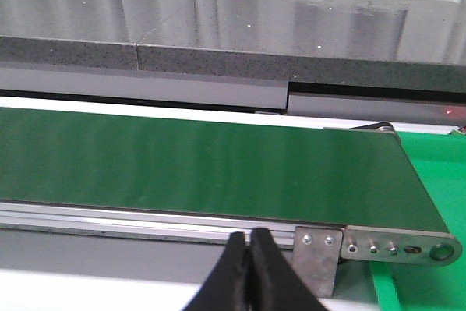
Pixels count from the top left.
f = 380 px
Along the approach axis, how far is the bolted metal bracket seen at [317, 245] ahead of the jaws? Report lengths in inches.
The gripper's remaining advance to be level with the bolted metal bracket seen at [317, 245] is 5.4 inches.
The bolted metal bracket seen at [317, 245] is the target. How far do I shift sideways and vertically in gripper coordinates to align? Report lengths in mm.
Aligning the claw with the bolted metal bracket seen at [317, 245] in the gripper's frame takes 47 millimeters right and 86 millimeters down.
